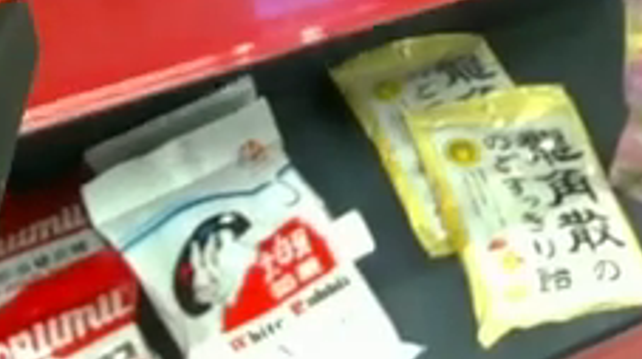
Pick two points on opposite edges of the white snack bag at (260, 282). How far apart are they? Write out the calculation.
Physical span ≈ 12.7 cm
Edges: (174, 331), (347, 234)
Apparent span = √((347 - 174)² + (331 - 234)²) = 198 px
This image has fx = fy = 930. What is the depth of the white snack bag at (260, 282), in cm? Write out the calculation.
Depth = focal length × physical span / apparent span = 930 × 12.7 / 198 = 59.7 cm
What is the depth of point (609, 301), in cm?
61.7
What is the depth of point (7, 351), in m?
0.56
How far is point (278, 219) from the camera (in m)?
0.62
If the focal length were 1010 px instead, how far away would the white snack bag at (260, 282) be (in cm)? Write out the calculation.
Depth = focal length × physical span / apparent span = 1010 × 12.7 / 198 = 64.8 cm
